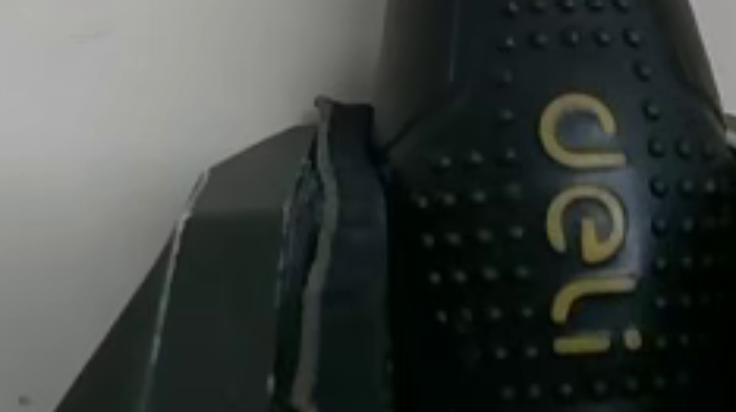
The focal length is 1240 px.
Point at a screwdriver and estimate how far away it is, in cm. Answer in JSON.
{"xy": [552, 146], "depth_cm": 8.1}
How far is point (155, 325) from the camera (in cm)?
6.6
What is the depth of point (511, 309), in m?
0.078
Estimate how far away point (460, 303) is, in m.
0.079
